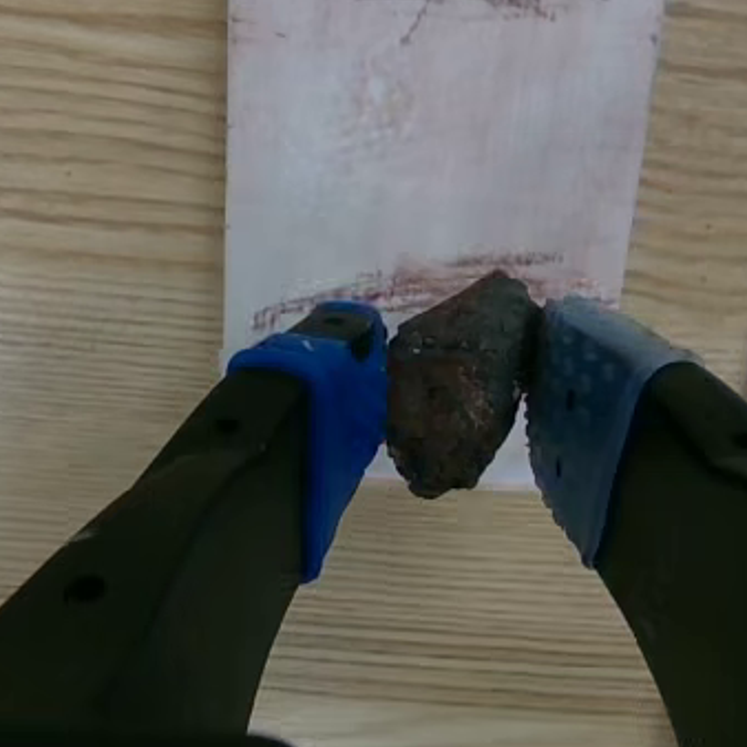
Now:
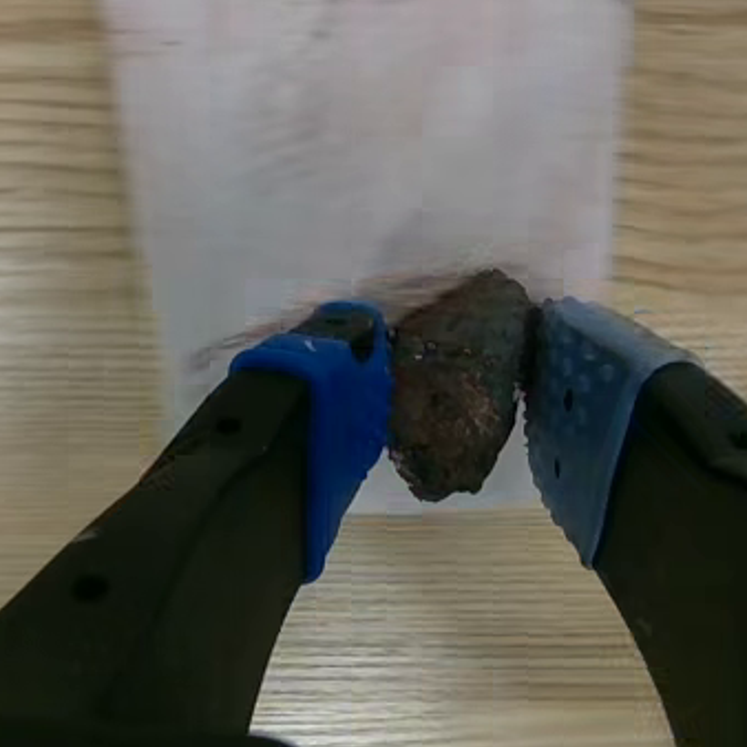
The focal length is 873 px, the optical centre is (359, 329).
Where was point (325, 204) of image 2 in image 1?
[394, 187]
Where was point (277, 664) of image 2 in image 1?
[280, 657]
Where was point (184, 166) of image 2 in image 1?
[277, 143]
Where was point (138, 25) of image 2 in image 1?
[256, 19]
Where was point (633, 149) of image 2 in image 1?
[646, 176]
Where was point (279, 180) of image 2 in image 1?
[357, 162]
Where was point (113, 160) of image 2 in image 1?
[204, 143]
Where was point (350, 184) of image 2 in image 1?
[417, 171]
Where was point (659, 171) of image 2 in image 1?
[668, 195]
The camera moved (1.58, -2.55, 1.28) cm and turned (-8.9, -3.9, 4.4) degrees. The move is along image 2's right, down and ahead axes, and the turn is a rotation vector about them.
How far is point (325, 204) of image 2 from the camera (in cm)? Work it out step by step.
In image 1: (394, 187)
Lens distortion: small
Corrected for the turn = (394, 187) rotated by (8.9, 3.9, -4.4) degrees = (439, 37)
Disparity in y = 37 - 204 = -167 px
Pixels from centre = 37 - 329 = -292 px
Depth = (focal length × move down - pixels from centre × move ahead) / disparity = (873 × (-2.55) - (-292) × 1.28) / (-167) = (-2226.15 - (-373.76)) / (-167) = -1852.39 / (-167) = 11.1 cm
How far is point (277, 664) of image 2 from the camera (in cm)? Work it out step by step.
In image 1: (280, 657)
Lens distortion: small
Corrected for the turn = (280, 657) rotated by (8.9, 3.9, -4.4) degrees = (361, 512)
Disparity in y = 512 - 664 = -152 px
Pixels from centre = 512 - 329 = 183 px
Depth = (focal length × move down - pixels from centre × move ahead) / disparity = (873 × (-2.55) - 183 × 1.28) / (-152) = (-2226.15 - 234.24) / (-152) = -2460.39 / (-152) = 16.2 cm
